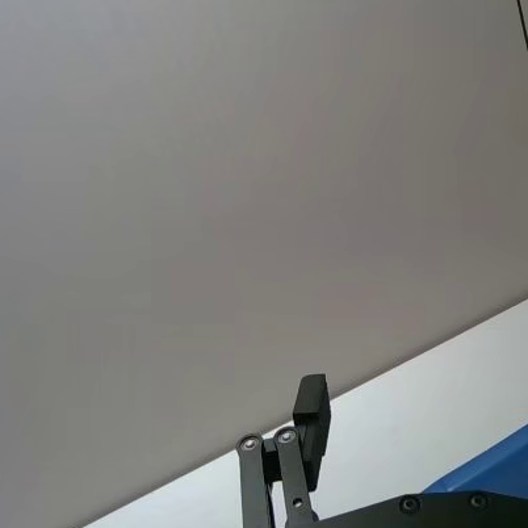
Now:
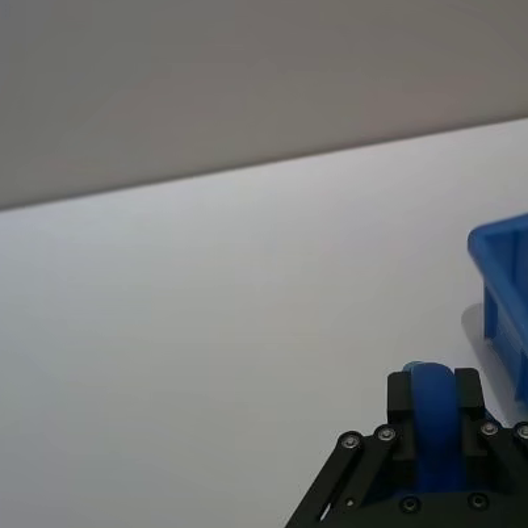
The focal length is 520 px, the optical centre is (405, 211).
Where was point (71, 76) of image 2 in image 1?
[7, 454]
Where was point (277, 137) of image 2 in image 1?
[215, 439]
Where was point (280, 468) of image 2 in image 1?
out of view
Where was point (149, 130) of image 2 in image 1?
[89, 476]
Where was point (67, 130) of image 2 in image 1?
[5, 505]
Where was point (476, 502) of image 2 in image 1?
on the gripper
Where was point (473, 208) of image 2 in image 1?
[401, 465]
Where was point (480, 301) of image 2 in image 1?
out of view
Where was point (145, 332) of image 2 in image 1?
out of view
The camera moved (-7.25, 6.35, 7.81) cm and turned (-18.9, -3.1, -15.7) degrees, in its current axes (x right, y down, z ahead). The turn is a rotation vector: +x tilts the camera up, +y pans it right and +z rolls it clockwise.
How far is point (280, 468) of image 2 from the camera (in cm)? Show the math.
Same point in image 1: out of view, so can't triangulate
Depth by eye ≈ 25.7 cm
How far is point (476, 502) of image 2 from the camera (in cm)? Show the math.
Same point in image 1: it moves with the camera, so can't triangulate
Depth by eye ≈ 11.6 cm
